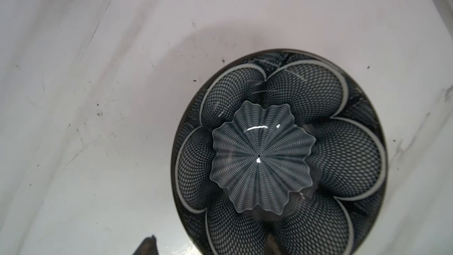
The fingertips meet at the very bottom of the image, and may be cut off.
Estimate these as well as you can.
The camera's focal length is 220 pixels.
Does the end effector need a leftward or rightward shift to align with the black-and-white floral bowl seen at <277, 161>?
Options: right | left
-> right
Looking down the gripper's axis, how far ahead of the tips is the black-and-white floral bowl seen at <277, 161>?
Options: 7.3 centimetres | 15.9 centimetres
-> 7.3 centimetres
